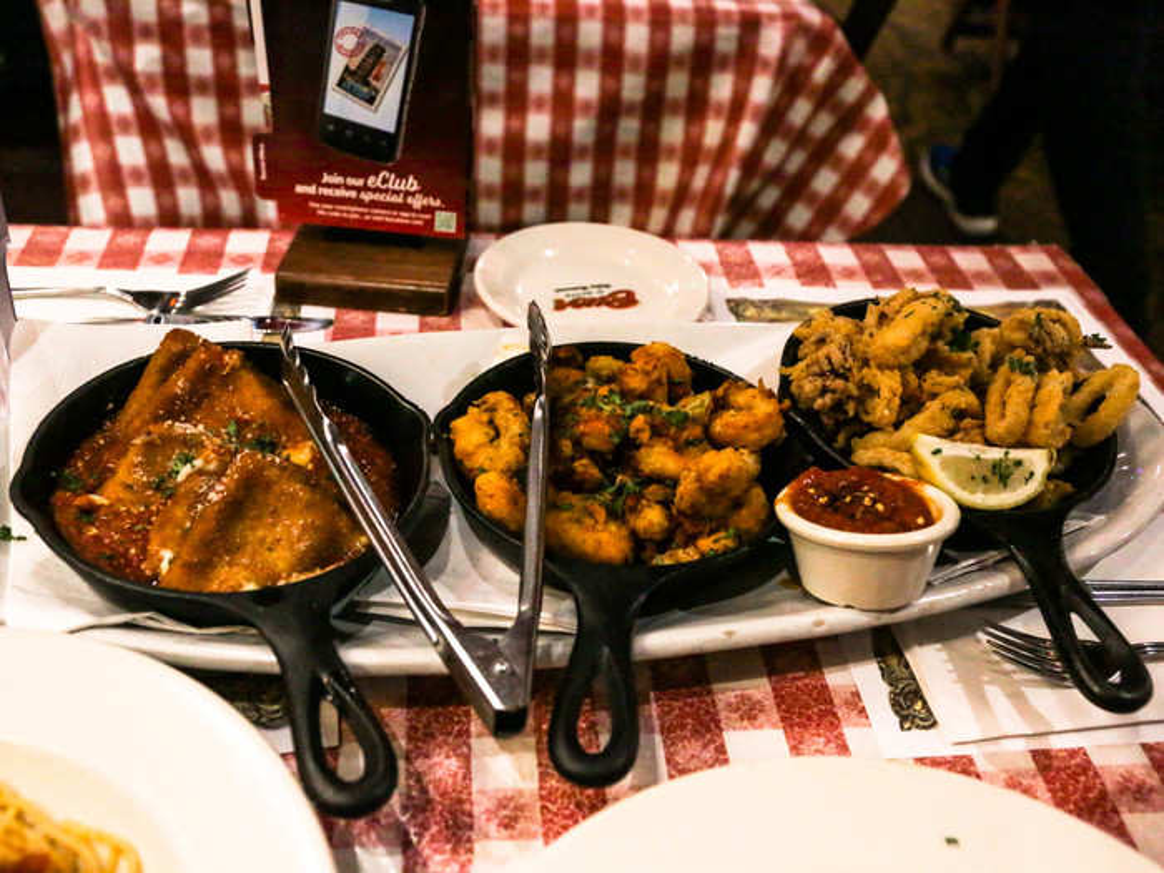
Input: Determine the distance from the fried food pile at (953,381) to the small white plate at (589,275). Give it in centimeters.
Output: I'd say 28.3 centimeters.
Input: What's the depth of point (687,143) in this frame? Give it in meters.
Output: 1.194 meters.
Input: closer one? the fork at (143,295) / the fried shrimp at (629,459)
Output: Looks like the fried shrimp.
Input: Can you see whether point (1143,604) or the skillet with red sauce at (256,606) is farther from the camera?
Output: Point (1143,604), I'd say.
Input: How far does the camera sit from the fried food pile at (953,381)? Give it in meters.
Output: Roughly 0.767 meters from the viewpoint.
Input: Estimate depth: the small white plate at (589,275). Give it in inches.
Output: Somewhere near 38.5 inches.
